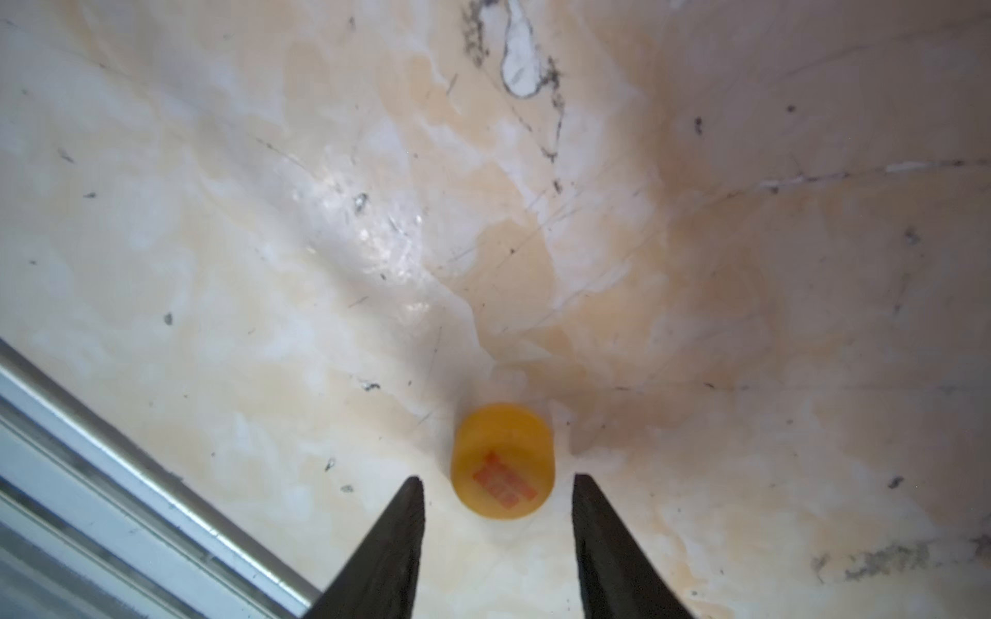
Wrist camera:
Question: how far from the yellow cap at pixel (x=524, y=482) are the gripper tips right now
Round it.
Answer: 1 centimeter

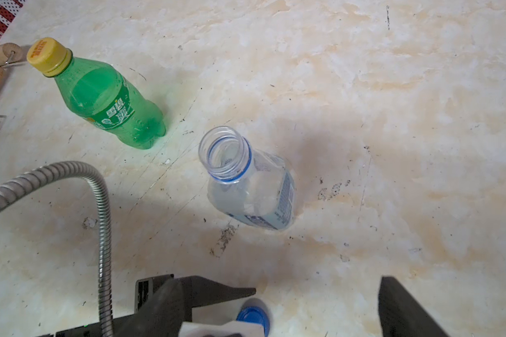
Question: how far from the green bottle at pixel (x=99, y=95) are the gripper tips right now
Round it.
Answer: 29 centimeters

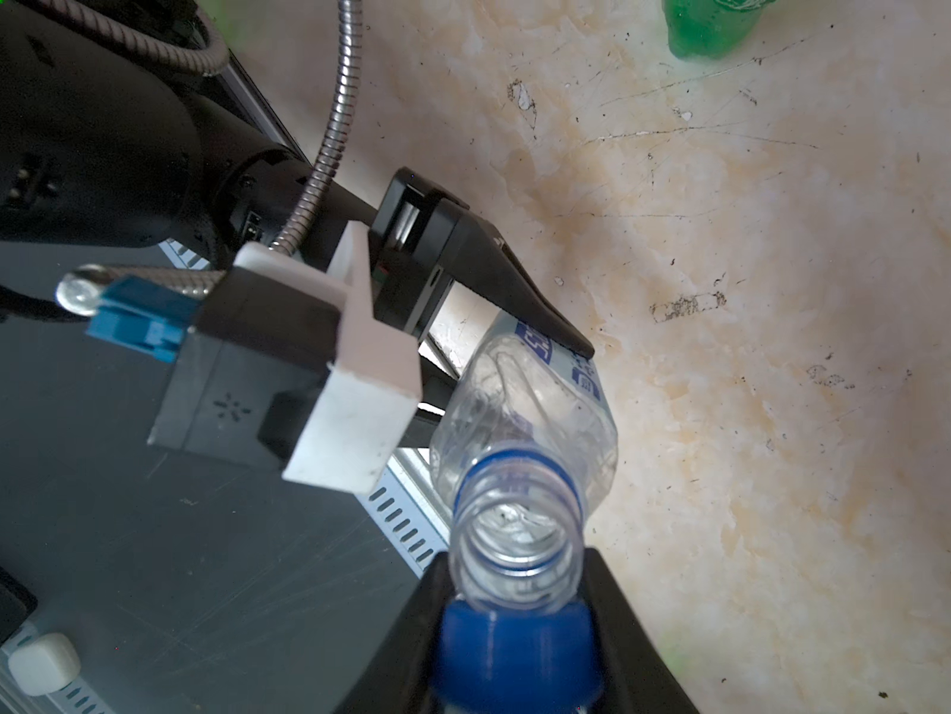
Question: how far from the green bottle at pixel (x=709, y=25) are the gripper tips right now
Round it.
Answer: 30 centimeters

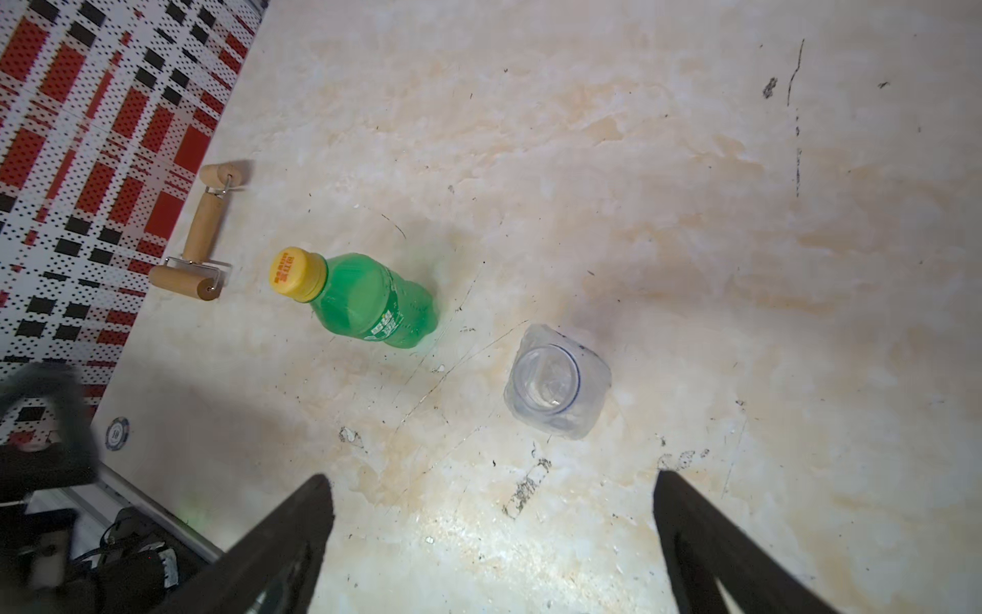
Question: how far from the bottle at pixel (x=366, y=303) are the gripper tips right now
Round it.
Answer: 19 centimeters

